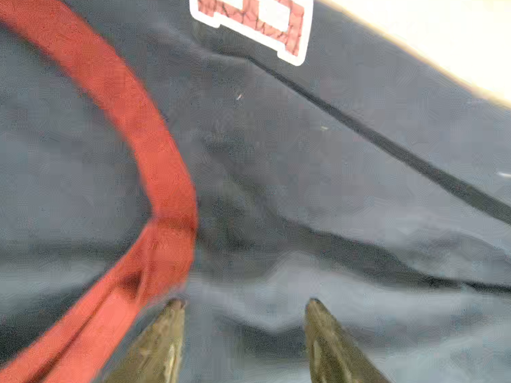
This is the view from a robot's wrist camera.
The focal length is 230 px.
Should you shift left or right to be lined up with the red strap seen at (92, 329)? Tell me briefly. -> Left, no doubt.
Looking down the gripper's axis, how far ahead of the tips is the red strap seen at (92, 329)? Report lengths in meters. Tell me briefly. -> Estimated 0.012 meters.
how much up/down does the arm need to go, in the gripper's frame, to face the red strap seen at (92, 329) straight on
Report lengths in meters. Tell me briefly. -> About 0.025 meters down.
